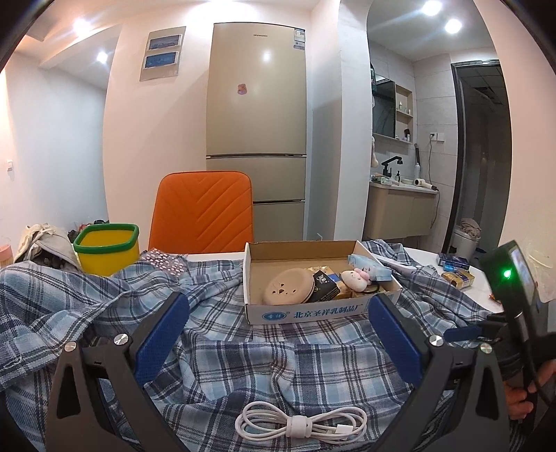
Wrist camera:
How far is the cardboard box at (306,309) from me, looking through this camera, in mm?
=> Approximately 270mm.
Distance of the point at (145,222) from the lens, in mm?
=> Its depth is about 1467mm.
how far away is the beige round pouch at (287,286) from the small plush toy at (355,277)
Measure in mm.
=> They're about 104mm apart.
From where this photo was taken, how far away is the orange chair at (203,212), in mm?
=> Roughly 646mm.
Who's closer to the camera, the point at (200,248) or the beige round pouch at (287,286)?
=> The beige round pouch at (287,286), by the look of it.
Distance of the fridge at (257,115) from the lens, in mm?
=> I'd estimate 952mm.
